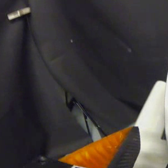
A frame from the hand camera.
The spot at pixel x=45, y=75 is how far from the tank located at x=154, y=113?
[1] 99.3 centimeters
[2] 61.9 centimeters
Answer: 2
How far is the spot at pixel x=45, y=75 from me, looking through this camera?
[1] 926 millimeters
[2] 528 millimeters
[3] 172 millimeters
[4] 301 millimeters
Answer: 1
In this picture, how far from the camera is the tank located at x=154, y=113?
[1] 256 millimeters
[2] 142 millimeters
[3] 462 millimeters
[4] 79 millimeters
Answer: 3
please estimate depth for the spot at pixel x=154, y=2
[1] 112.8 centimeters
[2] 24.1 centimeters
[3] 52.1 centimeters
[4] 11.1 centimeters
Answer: 3
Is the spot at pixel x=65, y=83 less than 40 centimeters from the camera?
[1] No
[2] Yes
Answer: 1
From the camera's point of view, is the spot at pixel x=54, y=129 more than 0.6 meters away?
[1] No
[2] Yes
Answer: 2
